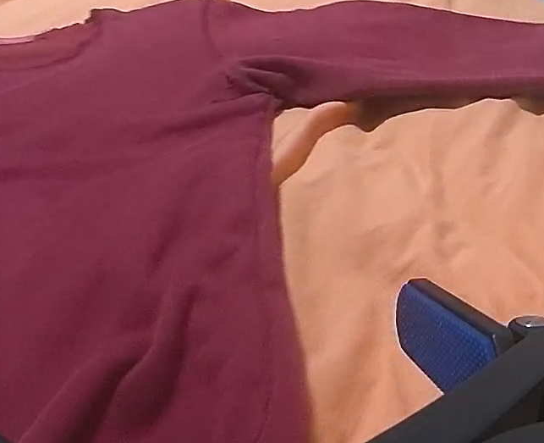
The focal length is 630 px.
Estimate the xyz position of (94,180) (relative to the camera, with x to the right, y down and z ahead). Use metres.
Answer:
(-0.072, -0.016, 0.250)

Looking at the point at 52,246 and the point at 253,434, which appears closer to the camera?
the point at 253,434

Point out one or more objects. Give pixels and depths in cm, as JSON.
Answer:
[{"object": "bedcover", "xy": [524, 211], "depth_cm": 23.4}]

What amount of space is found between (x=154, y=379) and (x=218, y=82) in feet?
0.571

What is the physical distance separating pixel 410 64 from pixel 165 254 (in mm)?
178

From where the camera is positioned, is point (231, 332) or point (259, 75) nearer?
point (231, 332)

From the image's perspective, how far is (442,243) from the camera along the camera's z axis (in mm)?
226

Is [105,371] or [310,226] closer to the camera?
[105,371]

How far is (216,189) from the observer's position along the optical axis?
247mm

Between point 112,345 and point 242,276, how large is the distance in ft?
0.165

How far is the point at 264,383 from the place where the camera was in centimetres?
18.3

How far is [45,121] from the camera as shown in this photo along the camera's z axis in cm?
28.5

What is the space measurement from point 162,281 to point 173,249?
0.050 feet

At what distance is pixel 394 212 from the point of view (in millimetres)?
243

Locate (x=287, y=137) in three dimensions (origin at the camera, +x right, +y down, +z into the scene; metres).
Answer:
(0.007, -0.037, 0.283)

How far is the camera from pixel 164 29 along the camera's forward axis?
361 millimetres

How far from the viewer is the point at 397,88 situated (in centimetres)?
30.6

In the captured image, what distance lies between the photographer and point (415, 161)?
265 millimetres
